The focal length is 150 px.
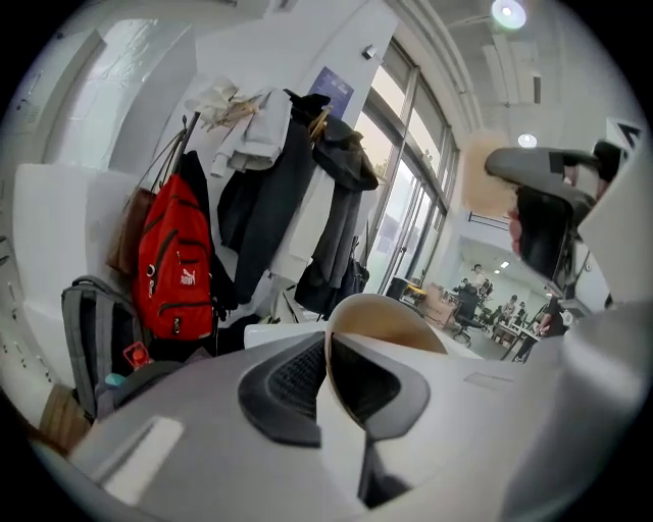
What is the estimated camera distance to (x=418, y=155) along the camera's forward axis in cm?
201.4

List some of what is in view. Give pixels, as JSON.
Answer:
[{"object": "bowl", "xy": [393, 318]}]

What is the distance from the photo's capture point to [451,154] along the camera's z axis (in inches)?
115.50

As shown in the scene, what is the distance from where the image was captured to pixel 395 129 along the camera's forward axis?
5.297ft

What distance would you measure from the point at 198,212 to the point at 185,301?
1.067 ft

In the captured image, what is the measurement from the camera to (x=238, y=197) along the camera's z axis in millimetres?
614

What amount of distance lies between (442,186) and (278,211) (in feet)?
13.580

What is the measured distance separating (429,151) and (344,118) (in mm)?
2224

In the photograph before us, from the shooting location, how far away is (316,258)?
789mm

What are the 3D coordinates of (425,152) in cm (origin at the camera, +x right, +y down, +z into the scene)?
(175.6, -183.3, 206.9)

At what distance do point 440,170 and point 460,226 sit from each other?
5.328 feet

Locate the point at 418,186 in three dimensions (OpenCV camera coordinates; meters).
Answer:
(1.670, -1.275, 2.334)

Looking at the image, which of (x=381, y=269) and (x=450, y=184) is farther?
(x=450, y=184)

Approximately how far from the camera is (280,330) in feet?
0.975

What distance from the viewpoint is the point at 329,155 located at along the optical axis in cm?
52.4

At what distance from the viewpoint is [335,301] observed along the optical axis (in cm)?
92.2

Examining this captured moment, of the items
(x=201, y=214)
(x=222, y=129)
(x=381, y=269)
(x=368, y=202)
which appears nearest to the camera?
(x=201, y=214)

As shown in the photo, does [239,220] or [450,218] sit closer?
[239,220]
